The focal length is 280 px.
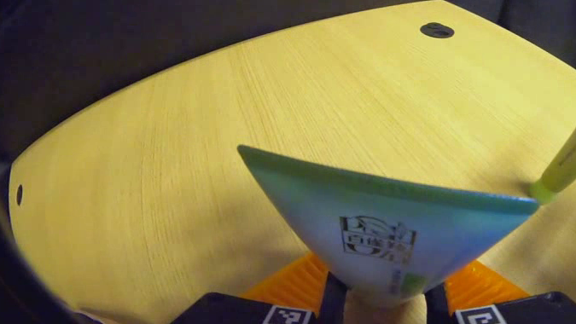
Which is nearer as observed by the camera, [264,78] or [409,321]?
[409,321]

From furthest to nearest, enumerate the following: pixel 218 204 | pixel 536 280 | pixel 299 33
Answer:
pixel 299 33 > pixel 218 204 > pixel 536 280

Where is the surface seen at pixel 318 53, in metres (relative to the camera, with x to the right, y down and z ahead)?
(0.035, -0.165, 0.342)

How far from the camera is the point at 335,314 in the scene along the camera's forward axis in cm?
8.7

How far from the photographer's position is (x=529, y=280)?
5.40 inches

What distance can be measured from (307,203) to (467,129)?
0.248 m

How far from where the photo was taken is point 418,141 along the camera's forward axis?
24.1 centimetres

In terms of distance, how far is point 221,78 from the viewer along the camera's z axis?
35.0 centimetres

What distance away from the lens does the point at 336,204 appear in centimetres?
6.5

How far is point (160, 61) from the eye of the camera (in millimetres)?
346

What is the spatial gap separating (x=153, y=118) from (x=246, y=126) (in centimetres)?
14.8

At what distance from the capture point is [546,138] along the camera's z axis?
201 mm

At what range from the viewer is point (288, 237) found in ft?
0.709

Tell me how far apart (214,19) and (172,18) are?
0.060 m

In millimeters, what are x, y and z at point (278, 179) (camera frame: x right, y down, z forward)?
(-2, 5, 69)

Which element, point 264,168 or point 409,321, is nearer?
point 264,168

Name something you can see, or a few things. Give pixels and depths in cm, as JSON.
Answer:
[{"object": "blue-green tube", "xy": [387, 226], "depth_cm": 6.2}]

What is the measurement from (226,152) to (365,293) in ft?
0.693
